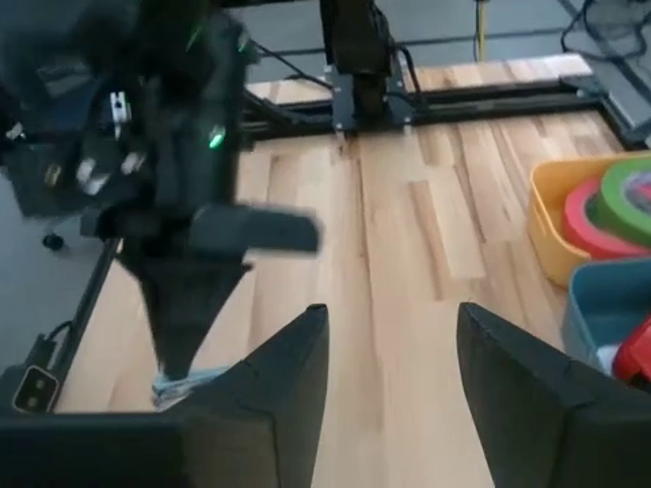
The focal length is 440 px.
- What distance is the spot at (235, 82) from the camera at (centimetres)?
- 24.8 cm.
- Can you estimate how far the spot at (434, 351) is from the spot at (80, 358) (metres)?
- 0.389 m.
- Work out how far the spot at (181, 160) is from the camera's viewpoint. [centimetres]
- 23.4 cm.
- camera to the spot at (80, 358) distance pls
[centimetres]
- 50.4 cm.
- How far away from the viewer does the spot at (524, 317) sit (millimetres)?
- 461 mm.
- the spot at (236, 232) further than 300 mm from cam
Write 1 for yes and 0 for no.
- 0
